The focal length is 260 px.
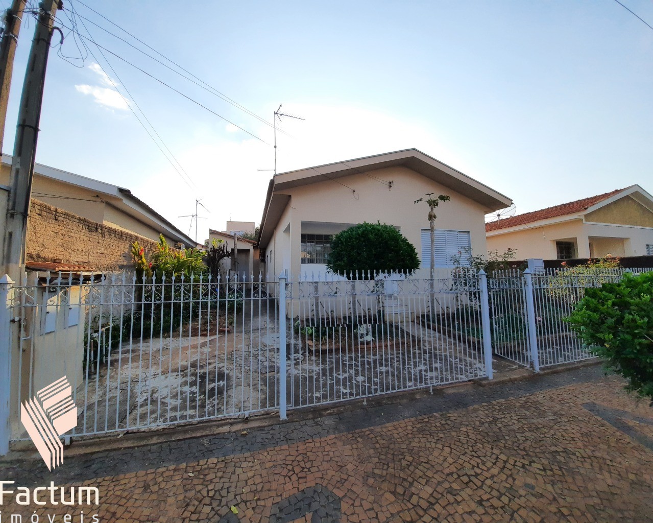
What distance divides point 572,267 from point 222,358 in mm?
11519

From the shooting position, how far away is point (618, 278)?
5988mm

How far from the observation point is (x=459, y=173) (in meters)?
9.16

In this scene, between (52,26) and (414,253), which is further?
(414,253)

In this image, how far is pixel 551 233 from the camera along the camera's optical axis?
12711 mm

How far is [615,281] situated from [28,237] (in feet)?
40.5

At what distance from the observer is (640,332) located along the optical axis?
7.79 feet

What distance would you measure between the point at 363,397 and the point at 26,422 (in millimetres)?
4155

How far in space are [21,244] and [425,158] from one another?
975 centimetres

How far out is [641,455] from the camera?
2734 millimetres

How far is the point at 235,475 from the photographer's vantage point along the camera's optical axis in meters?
2.52

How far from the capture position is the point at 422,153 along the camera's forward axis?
886 cm

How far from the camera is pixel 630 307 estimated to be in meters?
2.54

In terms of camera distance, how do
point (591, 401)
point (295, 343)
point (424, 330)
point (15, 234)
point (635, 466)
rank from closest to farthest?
point (635, 466)
point (15, 234)
point (591, 401)
point (295, 343)
point (424, 330)

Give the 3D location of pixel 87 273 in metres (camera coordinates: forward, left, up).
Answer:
(3.53, 3.26, -0.16)

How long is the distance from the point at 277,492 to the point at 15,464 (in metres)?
2.78

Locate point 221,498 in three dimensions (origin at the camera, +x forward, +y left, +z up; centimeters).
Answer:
(227, 92, -207)

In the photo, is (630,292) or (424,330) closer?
(630,292)

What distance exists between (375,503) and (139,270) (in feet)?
31.4

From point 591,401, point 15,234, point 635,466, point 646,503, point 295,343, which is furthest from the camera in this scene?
point 295,343

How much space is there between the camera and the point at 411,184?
377 inches

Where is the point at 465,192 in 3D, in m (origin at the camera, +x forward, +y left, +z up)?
(9.96, -5.34, 2.66)
